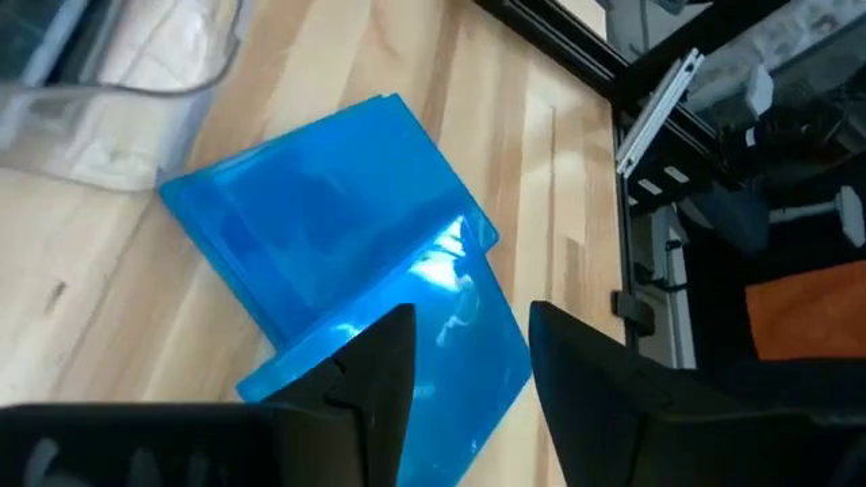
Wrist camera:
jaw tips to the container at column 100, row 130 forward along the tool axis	142 millimeters
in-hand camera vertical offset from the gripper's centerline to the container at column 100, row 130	up by 35 millimeters
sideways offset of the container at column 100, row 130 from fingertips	left by 190 millimeters
